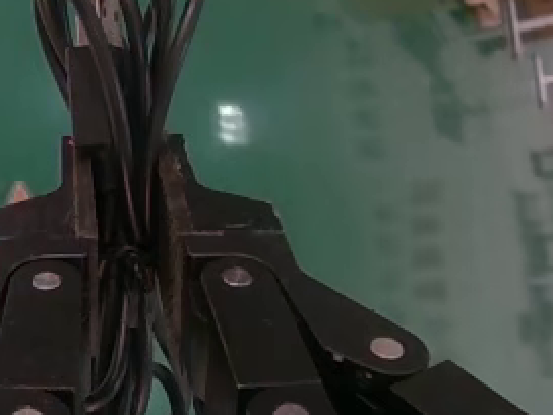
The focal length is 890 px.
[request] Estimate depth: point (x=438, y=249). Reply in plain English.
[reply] Seen from the camera, point (x=438, y=249) lies at a depth of 3.60 m.
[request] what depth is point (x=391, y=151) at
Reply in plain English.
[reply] The distance between the lens and point (x=391, y=151) is 3.34 m.
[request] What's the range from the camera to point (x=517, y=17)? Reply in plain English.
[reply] From where the picture was taken, point (x=517, y=17) is about 5.10 m away.
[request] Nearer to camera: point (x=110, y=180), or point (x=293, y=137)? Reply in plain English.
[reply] Of point (x=293, y=137) and point (x=110, y=180), the one nearer the lens is point (x=110, y=180).
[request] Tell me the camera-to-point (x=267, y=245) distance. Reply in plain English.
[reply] The distance from the camera to point (x=267, y=245) is 0.13 m.
